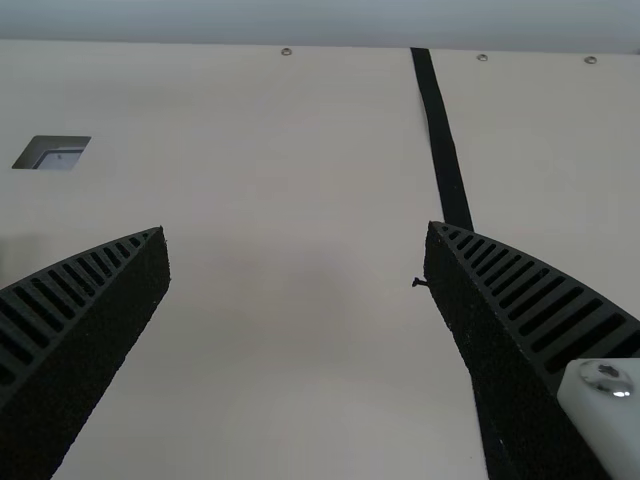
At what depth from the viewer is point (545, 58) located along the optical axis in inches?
19.89

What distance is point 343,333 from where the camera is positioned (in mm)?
284

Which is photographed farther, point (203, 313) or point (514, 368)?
point (203, 313)

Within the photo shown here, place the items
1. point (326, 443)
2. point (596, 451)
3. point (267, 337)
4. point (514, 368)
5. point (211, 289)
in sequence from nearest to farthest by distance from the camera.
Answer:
1. point (596, 451)
2. point (514, 368)
3. point (326, 443)
4. point (267, 337)
5. point (211, 289)

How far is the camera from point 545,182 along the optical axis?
372 mm

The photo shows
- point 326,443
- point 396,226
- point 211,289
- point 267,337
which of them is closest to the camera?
point 326,443

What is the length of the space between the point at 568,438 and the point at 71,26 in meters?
0.71

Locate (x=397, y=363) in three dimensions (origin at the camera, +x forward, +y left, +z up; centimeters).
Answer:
(27.0, -5.3, -8.5)

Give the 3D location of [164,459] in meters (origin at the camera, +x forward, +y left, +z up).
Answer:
(0.236, 0.095, -0.134)

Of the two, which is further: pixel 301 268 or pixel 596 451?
pixel 301 268

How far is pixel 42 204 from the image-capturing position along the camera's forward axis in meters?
0.36

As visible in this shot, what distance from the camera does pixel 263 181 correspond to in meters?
0.37

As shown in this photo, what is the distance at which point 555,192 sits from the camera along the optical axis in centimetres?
36.6

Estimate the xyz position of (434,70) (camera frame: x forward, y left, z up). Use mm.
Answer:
(485, -141, 210)

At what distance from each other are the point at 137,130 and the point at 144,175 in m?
0.07

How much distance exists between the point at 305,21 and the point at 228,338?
0.45 meters

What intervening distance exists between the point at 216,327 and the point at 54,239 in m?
0.17

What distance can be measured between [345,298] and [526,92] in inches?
13.82

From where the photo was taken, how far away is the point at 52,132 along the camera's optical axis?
0.42 m

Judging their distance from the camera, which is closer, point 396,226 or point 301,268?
point 301,268

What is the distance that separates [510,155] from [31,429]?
0.42 metres

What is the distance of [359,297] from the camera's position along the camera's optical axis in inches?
11.85

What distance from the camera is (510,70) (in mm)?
486
